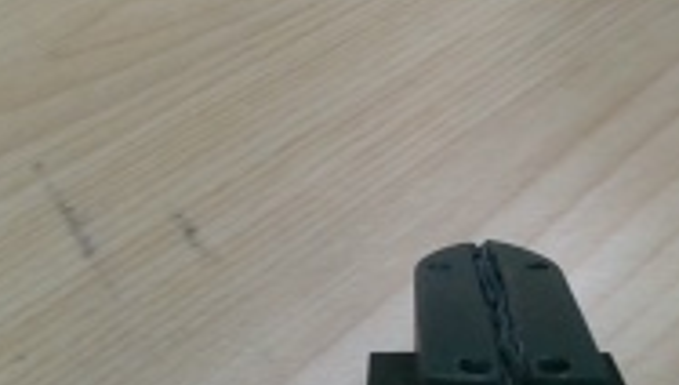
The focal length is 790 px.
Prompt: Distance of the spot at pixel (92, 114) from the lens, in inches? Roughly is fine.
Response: 8

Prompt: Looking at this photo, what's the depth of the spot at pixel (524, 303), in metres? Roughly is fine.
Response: 0.09

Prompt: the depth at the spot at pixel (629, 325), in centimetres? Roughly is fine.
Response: 16

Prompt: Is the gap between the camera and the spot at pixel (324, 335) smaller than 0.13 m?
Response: nope

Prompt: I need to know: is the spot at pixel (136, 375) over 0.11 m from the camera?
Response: yep

